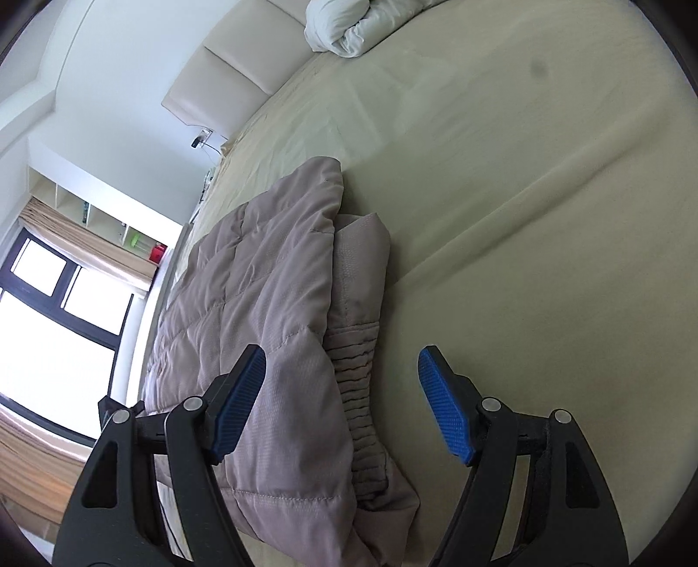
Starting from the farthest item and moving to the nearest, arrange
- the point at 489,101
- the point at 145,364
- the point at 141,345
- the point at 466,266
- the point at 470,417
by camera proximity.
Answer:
the point at 141,345 → the point at 145,364 → the point at 489,101 → the point at 466,266 → the point at 470,417

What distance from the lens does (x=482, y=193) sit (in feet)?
0.39

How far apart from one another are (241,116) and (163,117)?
2.243ft

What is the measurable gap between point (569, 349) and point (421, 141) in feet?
0.54

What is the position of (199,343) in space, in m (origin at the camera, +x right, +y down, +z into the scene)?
(-0.135, 0.060, 0.227)

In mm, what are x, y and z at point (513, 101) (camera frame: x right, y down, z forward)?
(113, -118, 121)

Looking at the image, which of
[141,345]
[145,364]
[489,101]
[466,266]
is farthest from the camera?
[141,345]

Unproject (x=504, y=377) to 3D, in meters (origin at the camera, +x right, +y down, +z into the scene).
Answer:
(0.060, 0.035, 0.082)

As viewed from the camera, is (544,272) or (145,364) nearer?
(544,272)

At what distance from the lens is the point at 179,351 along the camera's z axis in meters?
0.25

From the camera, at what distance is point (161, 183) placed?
1.68 metres

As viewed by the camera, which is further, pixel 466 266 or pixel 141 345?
pixel 141 345

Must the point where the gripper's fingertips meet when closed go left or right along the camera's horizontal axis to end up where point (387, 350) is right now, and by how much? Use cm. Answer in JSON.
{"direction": "right", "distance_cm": 2.2}

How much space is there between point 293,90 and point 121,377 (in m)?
2.52

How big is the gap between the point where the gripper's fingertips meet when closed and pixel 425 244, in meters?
0.07

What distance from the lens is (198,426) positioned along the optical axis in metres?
0.06

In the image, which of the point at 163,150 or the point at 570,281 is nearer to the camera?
the point at 570,281

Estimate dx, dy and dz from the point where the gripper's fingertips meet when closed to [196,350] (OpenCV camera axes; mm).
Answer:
(-142, 31, 101)

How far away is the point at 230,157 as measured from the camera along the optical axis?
1.09 metres

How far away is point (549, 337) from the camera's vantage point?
0.07 meters

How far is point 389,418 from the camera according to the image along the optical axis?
11.6cm

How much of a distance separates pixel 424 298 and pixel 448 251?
0.083 feet

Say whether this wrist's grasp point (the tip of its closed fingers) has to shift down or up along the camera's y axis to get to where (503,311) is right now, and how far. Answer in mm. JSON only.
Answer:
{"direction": "up", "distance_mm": 25}

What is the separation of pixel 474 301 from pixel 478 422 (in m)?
0.05

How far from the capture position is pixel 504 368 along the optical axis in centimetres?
8.3

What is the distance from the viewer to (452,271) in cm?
11.5

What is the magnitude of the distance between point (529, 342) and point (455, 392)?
0.04m
